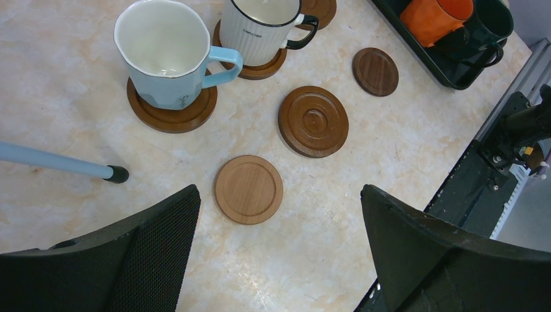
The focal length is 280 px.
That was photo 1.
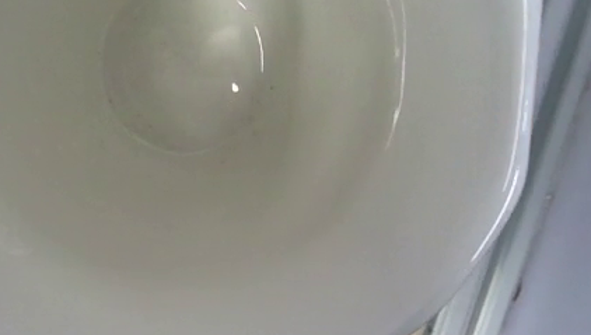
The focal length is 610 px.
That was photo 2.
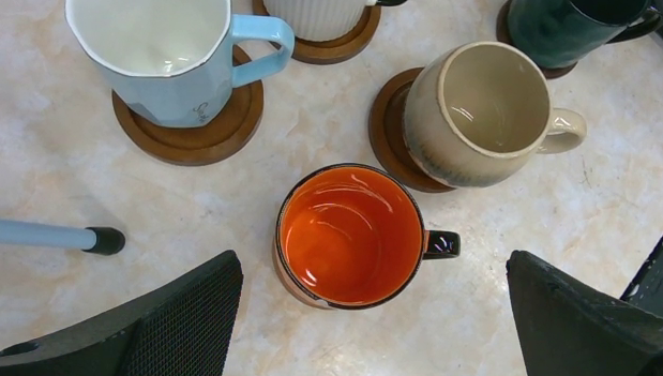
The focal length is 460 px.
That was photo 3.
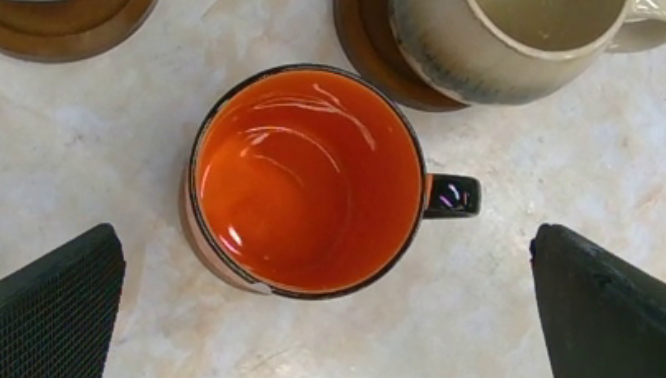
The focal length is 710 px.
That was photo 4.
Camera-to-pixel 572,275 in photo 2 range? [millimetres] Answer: approx. 268 mm
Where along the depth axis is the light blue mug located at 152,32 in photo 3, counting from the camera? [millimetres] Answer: approx. 332 mm
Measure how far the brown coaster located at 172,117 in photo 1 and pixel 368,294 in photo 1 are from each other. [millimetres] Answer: approx. 353 mm
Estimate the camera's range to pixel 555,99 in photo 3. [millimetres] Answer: approx. 422 mm
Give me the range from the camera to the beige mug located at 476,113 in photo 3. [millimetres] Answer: approx. 369 mm
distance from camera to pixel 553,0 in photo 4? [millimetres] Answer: approx. 339 mm
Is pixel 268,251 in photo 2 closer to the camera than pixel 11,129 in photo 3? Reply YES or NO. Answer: YES
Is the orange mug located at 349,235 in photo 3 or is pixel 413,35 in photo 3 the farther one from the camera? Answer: pixel 413,35 in photo 3
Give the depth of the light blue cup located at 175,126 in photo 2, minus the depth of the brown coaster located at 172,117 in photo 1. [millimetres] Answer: -239 mm
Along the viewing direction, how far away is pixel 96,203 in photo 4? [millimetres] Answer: approx. 333 mm
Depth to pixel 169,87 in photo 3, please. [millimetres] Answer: approx. 267 mm
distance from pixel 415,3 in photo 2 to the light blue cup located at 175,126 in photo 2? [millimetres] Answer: approx. 49 mm
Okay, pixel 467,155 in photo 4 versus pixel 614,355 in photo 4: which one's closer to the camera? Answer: pixel 614,355 in photo 4
